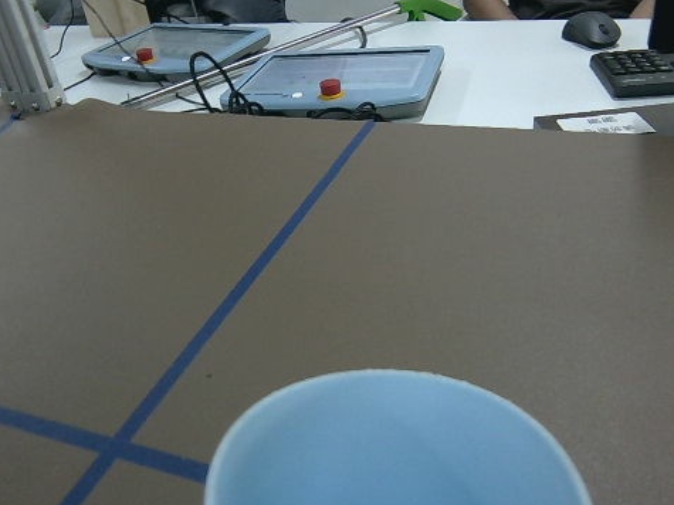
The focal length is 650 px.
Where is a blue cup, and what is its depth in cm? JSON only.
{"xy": [363, 471], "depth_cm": 16.3}
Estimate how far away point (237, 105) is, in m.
0.763
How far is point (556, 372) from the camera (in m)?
0.332
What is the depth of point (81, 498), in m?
0.300
